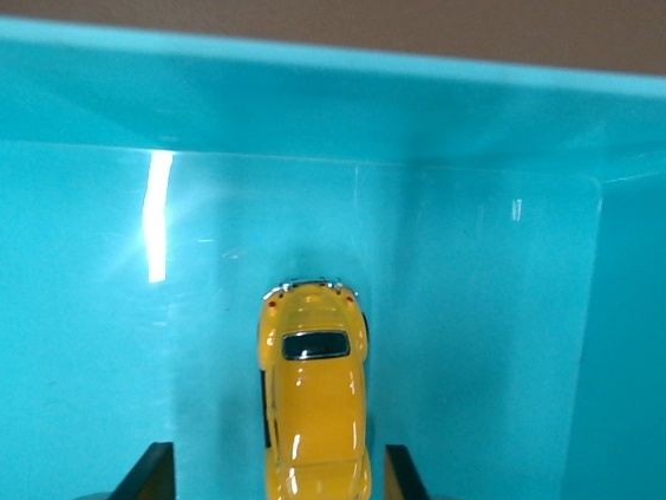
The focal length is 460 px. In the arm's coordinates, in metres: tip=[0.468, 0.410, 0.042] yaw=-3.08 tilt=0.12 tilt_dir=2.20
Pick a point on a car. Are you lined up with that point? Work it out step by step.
Car: pixel (313, 402)
Going straight down, the gripper lands at: (279, 448)
Gap right in the image ≈ 0.013 m
Gap up in the image ≈ 0.018 m
Image right, in the arm's axes = (cos(yaw), sin(yaw)) = (cos(-3.08), sin(-3.08)) = (-0.998, -0.062)
Image up, in the arm's axes = (-sin(yaw), cos(yaw)) = (0.062, -0.998)
Move = gap right * image right + gap up * image up = 0.013 * (-0.998, -0.062) + 0.018 * (0.062, -0.998) = (-0.012, -0.019) m
New position = tip + move = (0.468, 0.410) + (-0.012, -0.019) = (0.456, 0.391) m
Distance to move = sqrt((-0.012)^2 + (-0.019)^2) = 0.022 m
Lined up (within 0.02 m)? 0.022 >= 0.02, so no
